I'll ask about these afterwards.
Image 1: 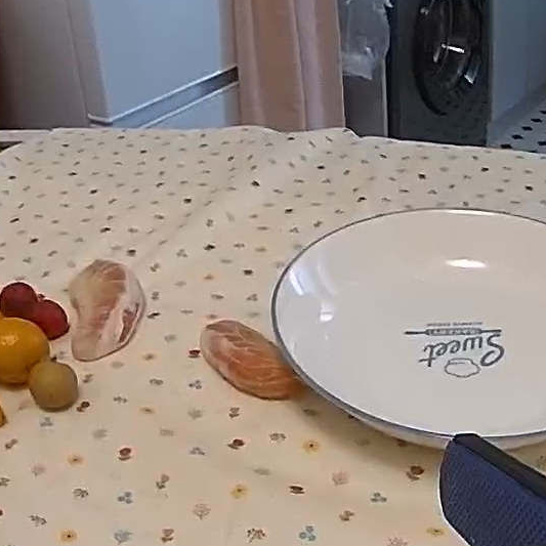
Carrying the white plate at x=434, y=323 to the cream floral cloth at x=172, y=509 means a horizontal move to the left in the frame.
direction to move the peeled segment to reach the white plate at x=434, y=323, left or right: right
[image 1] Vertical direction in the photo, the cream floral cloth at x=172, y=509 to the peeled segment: up.
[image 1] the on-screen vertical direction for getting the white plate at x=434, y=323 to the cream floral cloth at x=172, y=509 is down
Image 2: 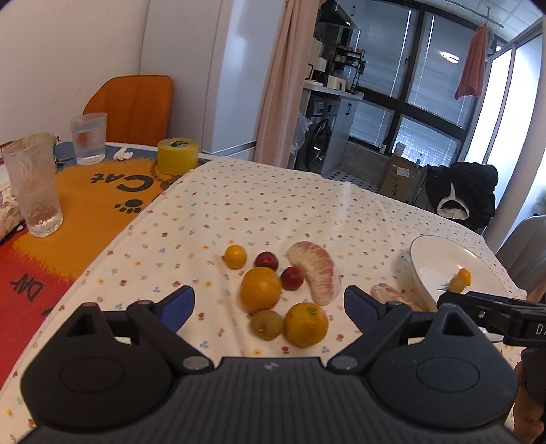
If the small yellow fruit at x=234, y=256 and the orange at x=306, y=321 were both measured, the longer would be the orange.
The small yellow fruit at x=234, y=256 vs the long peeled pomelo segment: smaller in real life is the small yellow fruit.
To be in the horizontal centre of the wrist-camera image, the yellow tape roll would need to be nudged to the right.
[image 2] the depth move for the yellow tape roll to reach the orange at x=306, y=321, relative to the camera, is closer
